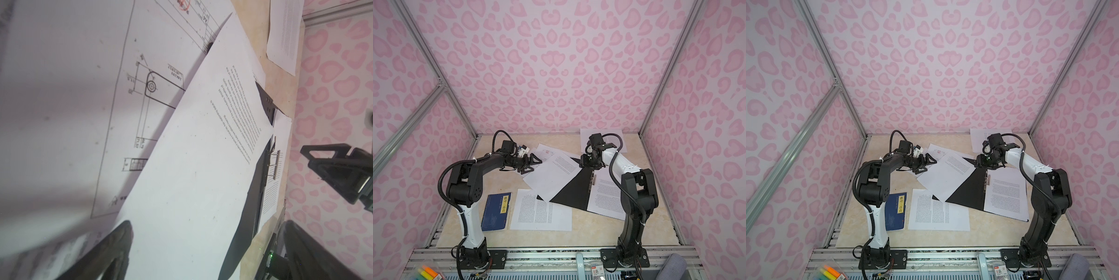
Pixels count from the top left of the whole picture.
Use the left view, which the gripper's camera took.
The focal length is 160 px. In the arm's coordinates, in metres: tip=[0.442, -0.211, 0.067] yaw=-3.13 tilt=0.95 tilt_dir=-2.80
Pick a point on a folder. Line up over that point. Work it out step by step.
Folder: at (250, 218)
Where the gripper would land: (151, 199)
Offset right in the picture ≈ 0.220 m
Offset up in the picture ≈ -0.147 m
Picture right, in the arm's axes = (cos(yaw), sin(yaw)) = (cos(-3.13), sin(-3.13)) = (-1.000, -0.012)
Picture up, in the arm's axes = (-sin(yaw), cos(yaw)) = (0.012, -1.000)
Move = offset right * picture right + offset up * picture up = 0.220 * (-1.000, -0.012) + (-0.147) * (0.012, -1.000) = (-0.222, 0.144) m
Goal = tip + move = (0.442, -0.211) + (-0.222, 0.144) = (0.220, -0.067) m
Length of the move = sqrt((-0.222)^2 + 0.144^2) = 0.265 m
Already lined up (within 0.02 m)? 0.265 >= 0.02, so no
